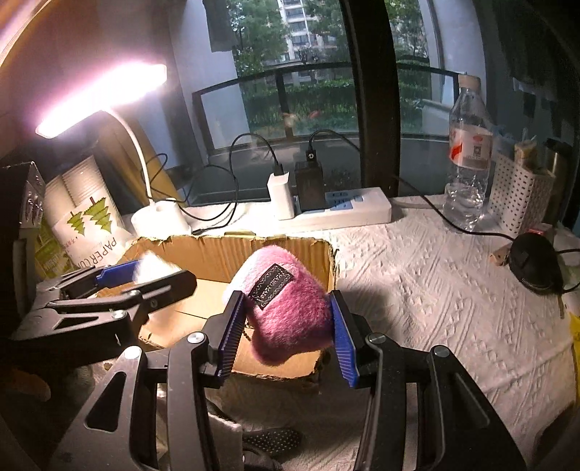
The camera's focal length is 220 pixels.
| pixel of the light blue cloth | Can't see any light blue cloth |
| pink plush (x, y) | [290, 308] |
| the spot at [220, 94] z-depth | 393 mm |
